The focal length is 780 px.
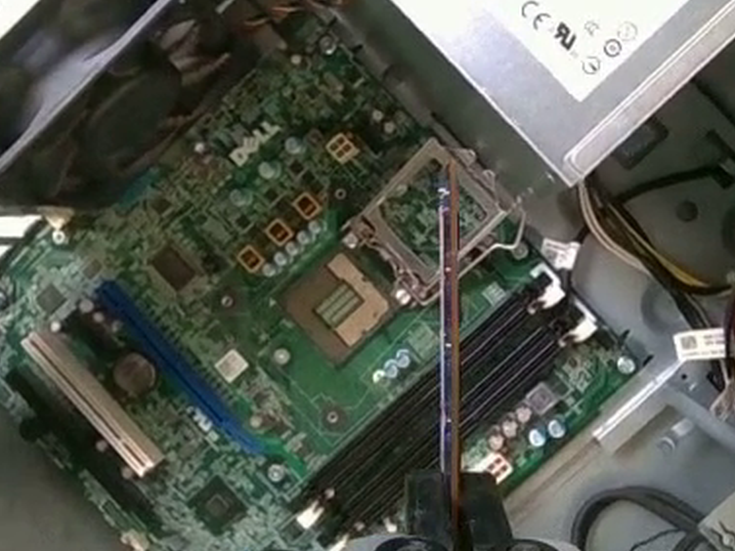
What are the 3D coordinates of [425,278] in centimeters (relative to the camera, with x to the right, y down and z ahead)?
(2.7, 0.1, 35.6)

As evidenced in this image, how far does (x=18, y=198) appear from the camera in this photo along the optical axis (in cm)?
25.5

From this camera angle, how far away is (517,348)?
0.35 meters

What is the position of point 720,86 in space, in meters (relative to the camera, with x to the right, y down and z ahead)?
(0.155, -0.083, 0.331)

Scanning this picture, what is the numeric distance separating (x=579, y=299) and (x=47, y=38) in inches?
9.56

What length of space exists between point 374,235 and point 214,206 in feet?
0.26

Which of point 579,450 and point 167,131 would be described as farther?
point 579,450

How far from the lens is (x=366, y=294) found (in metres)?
0.36

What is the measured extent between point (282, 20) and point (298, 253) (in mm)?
105

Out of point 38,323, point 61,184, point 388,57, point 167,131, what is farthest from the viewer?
point 38,323

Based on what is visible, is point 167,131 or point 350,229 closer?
point 167,131

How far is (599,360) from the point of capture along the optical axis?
1.168 ft

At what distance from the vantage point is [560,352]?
35.4cm

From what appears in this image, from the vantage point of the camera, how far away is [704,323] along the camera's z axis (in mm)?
345

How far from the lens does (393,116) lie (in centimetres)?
35.9

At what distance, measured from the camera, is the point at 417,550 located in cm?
12.1

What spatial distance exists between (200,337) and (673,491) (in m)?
0.24

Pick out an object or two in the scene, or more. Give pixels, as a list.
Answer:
- ram (450, 331)
